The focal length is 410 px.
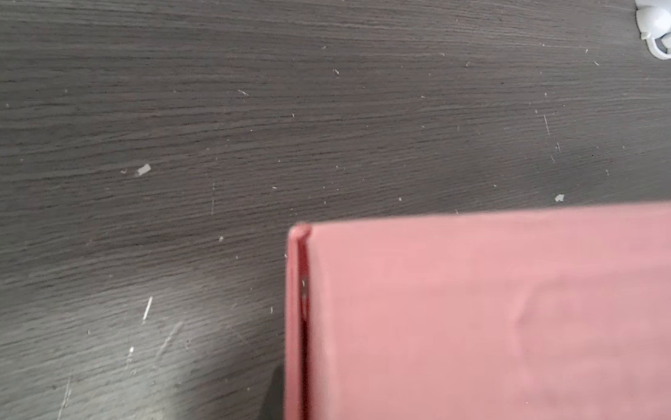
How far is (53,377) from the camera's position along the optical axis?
16.2 centimetres

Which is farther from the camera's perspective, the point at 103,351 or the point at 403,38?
the point at 403,38

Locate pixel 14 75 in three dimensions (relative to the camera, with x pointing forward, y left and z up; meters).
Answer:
(0.152, 0.132, 0.051)

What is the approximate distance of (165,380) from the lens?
0.184 metres

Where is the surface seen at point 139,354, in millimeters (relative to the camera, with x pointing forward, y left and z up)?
(179, 85, -58)

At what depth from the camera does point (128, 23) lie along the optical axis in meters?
0.176

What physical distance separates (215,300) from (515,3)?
31.9cm

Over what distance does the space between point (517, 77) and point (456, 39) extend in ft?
0.228

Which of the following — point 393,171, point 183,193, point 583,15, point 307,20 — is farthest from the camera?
point 583,15

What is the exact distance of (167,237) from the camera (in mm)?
185

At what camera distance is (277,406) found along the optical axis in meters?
0.082

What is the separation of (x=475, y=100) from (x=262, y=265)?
195mm

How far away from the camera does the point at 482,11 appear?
310 millimetres

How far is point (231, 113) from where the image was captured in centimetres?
20.2

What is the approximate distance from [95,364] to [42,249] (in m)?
0.050

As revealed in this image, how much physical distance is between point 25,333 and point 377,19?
239mm

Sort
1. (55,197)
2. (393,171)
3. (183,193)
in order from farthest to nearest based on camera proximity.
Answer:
(393,171), (183,193), (55,197)

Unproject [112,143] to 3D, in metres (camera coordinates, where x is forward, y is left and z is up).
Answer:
(0.172, 0.099, 0.028)

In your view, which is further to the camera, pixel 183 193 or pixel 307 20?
pixel 307 20

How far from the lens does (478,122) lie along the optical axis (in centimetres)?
30.1

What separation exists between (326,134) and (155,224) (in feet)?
0.337

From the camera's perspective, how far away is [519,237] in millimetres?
64

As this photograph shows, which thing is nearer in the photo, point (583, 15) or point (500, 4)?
point (500, 4)
